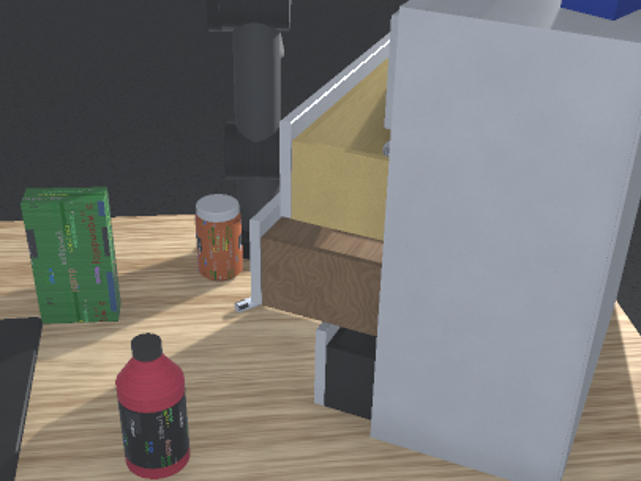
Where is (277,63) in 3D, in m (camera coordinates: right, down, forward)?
(-0.057, -0.233, 1.227)

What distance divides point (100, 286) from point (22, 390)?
0.563ft

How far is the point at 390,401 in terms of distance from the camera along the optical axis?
0.976 metres

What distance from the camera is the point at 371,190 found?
2.897ft

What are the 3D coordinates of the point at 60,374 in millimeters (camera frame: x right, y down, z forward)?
(-311, 161, 1097)

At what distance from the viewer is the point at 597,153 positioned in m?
0.758

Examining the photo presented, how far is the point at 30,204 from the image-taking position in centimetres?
109.8

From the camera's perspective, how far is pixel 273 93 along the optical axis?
1.238 meters

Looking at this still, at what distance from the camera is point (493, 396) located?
91.7 centimetres

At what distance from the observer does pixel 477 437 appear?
95.0 centimetres

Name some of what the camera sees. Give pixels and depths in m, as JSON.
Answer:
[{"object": "jar", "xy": [218, 237], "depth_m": 1.239}]

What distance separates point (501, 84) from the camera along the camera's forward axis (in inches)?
30.12

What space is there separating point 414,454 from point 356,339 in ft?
0.511
